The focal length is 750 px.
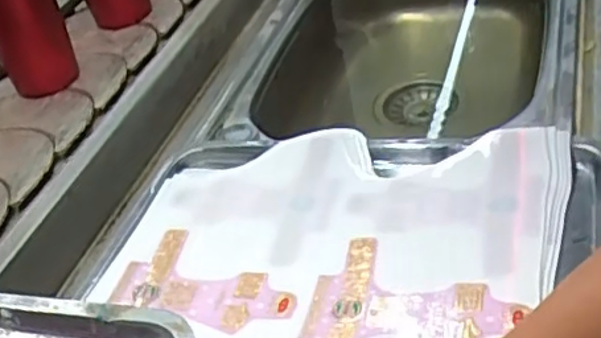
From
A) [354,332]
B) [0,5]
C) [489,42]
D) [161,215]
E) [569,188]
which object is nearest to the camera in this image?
[354,332]

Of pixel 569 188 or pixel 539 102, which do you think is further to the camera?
pixel 539 102

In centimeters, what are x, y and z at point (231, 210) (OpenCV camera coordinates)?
(-5.7, 3.5, 62.6)

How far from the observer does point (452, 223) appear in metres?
0.551

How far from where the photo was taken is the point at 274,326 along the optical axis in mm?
509

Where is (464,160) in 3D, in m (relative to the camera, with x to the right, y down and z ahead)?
(0.131, -0.007, 0.605)

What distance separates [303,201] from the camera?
0.612 m

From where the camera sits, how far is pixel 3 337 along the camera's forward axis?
49.8 centimetres

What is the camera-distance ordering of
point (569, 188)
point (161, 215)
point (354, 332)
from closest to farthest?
point (354, 332), point (569, 188), point (161, 215)

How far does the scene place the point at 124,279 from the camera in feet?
1.917

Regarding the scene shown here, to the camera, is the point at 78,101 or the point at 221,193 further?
the point at 78,101

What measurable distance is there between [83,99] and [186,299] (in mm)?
361

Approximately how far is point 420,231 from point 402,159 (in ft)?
0.303

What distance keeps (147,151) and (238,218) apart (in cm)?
22.2

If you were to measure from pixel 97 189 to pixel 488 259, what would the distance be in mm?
403

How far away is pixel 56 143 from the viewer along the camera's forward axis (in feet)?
2.466

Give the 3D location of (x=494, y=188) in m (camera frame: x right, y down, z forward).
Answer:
(0.144, 0.014, 0.563)

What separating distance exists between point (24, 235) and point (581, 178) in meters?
0.441

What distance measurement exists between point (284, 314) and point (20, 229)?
9.97 inches

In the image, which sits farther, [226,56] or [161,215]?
[226,56]

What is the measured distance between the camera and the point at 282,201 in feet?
2.043

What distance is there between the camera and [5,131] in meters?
0.805

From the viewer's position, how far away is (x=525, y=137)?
583 mm
